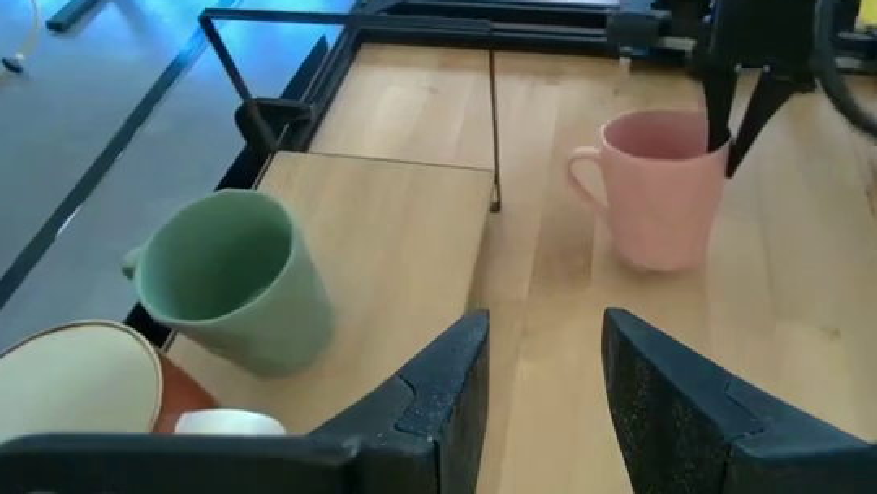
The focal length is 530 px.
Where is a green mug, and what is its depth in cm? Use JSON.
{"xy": [221, 272], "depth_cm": 33.1}
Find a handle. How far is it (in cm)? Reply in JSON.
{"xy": [600, 207], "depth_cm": 42.2}
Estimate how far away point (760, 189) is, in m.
0.47
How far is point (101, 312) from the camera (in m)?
1.29
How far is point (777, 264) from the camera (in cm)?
42.3
